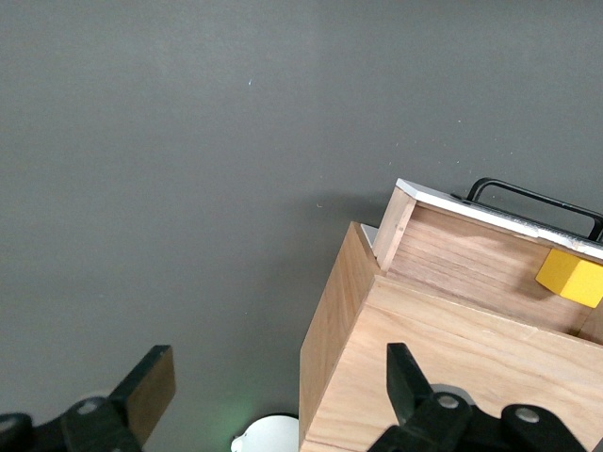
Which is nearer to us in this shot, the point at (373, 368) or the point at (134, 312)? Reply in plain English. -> Comparing the point at (373, 368) with the point at (134, 312), the nearer to the camera is the point at (373, 368).
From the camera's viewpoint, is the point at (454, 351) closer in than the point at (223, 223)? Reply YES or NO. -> YES
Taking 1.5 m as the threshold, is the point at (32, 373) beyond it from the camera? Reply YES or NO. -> NO
